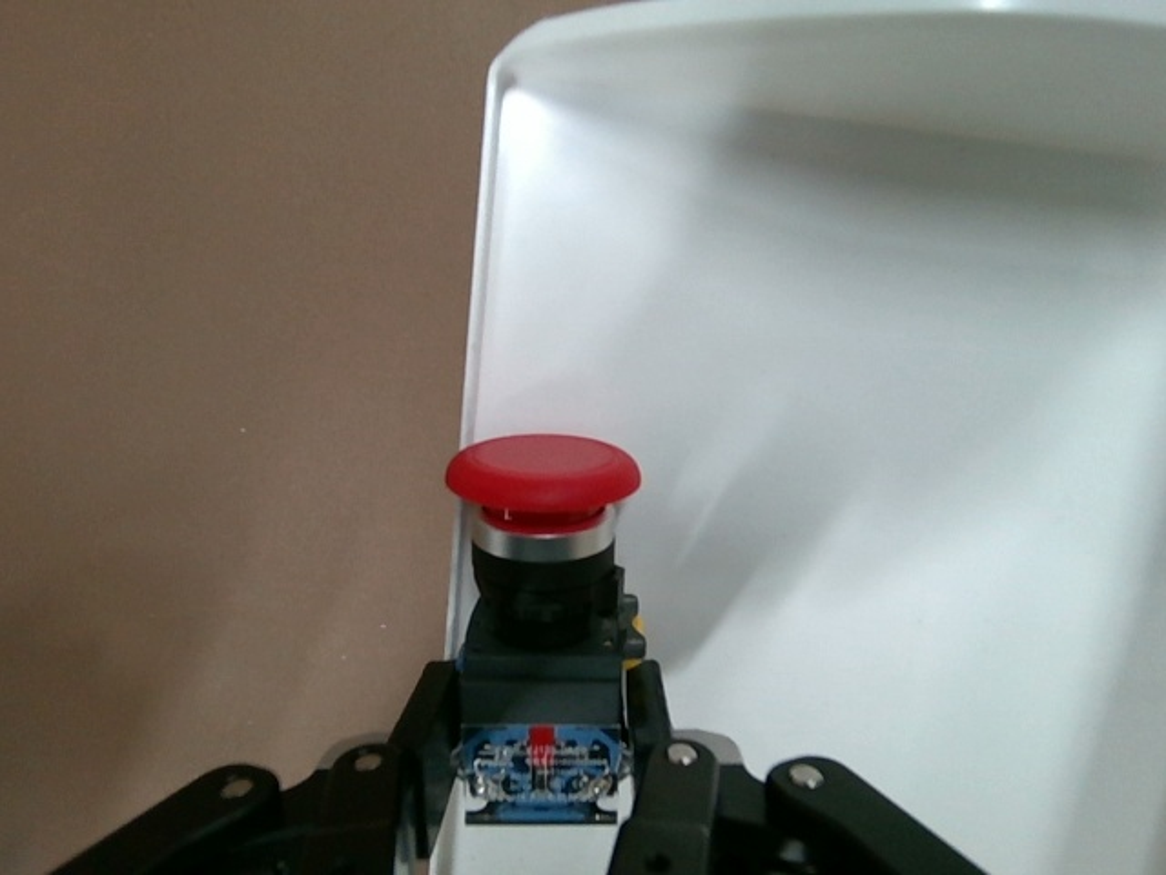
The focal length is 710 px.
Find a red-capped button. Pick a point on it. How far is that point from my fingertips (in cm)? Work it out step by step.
Where the fingertips would meet: pixel (540, 697), depth ~ 16.4 cm
Red-capped button: pixel (560, 478), depth ~ 14.3 cm
Ahead = object depth - fingertip depth = 14.3 - 16.4 = -2.1 cm
Right of the fingertips ~ 0.5 cm
Down from the fingertips ~ -5.2 cm
Distance = sqrt(ahead**2 + right**2 + down**2) = sqrt((-2.1)**2 + 0.5**2 + (-5.2)**2) = 5.6 cm
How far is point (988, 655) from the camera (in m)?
0.23
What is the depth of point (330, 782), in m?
0.11
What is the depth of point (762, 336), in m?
0.21
